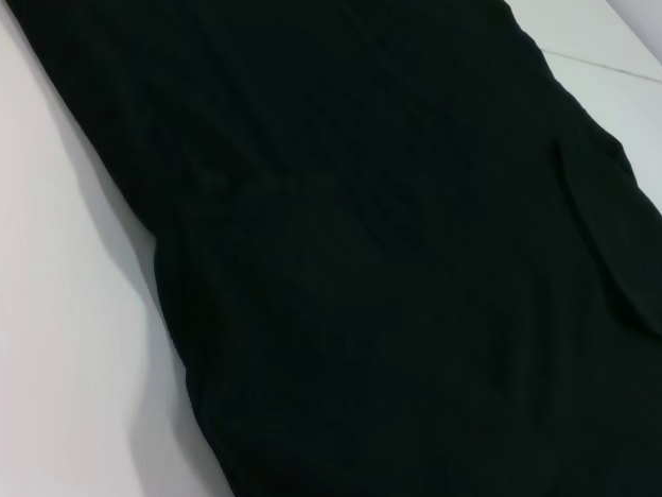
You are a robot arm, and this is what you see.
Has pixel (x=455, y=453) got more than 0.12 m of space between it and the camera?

yes

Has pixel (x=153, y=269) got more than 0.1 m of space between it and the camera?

yes

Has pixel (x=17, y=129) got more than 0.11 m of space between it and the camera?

yes

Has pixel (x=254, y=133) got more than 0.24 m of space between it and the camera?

yes

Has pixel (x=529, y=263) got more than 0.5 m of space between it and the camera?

no

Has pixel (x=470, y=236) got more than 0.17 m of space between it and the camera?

yes

